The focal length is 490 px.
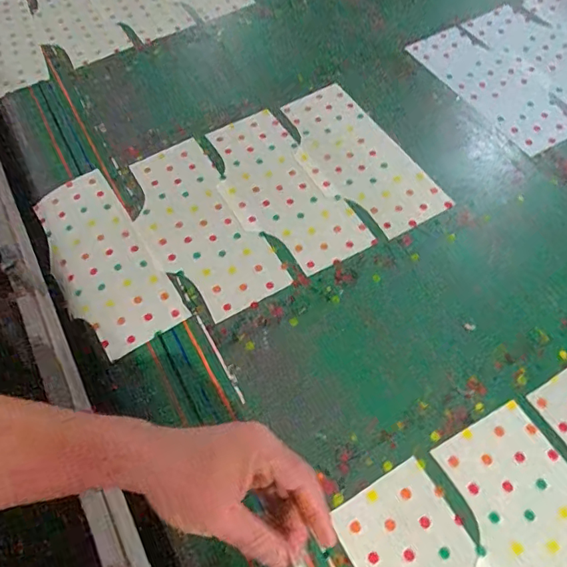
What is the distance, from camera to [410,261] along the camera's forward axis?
23.73 inches

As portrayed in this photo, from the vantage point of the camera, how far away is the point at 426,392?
1.687 feet

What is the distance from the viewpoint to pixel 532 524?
446 mm

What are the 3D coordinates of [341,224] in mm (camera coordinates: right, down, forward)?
(75, -76, 633)

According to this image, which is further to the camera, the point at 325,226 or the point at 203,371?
the point at 325,226

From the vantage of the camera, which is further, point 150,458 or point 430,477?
point 430,477

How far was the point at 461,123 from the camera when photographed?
720 millimetres

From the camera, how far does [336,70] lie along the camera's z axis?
42.68 inches

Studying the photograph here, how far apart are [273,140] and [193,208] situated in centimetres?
16.5

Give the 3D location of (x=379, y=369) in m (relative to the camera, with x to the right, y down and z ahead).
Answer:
(0.103, 0.093, 0.530)

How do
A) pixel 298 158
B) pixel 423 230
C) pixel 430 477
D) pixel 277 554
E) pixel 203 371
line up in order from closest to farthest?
pixel 277 554 → pixel 430 477 → pixel 203 371 → pixel 423 230 → pixel 298 158

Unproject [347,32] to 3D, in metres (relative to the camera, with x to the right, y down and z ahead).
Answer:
(0.137, -0.540, 1.062)

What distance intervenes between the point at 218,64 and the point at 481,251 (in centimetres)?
62.7

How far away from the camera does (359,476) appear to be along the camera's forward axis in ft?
1.555

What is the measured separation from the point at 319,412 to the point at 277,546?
180 mm

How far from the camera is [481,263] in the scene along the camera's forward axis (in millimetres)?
595

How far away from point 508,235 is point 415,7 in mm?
741

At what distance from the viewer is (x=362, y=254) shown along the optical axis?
0.612m

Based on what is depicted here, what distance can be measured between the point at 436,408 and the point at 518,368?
0.103 meters

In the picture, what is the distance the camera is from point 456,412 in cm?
50.3

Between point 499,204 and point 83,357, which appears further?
point 499,204

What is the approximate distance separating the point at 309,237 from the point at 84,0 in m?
0.879

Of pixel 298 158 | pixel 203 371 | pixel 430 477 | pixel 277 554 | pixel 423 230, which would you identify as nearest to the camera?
pixel 277 554
